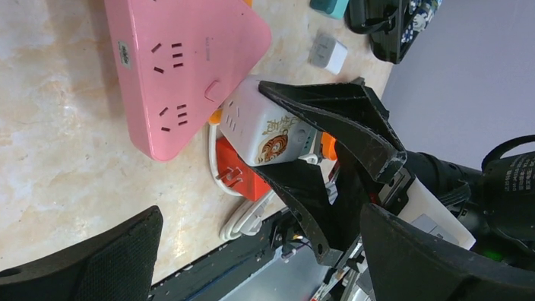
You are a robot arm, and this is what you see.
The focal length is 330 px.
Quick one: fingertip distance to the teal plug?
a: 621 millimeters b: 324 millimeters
b
